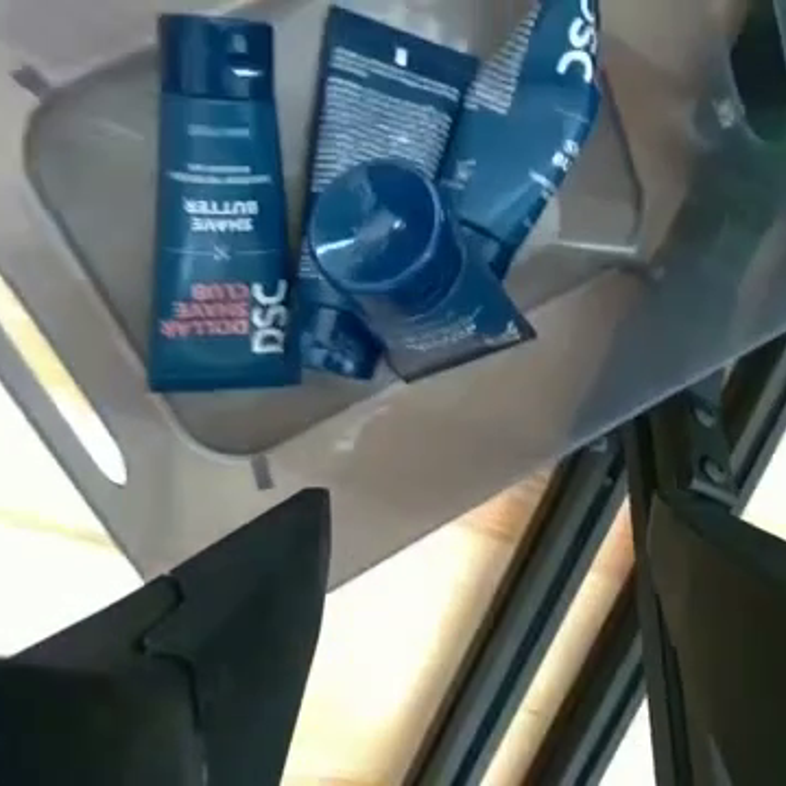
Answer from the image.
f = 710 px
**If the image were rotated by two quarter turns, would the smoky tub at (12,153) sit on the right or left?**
right

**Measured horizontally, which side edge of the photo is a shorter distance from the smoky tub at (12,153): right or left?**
left

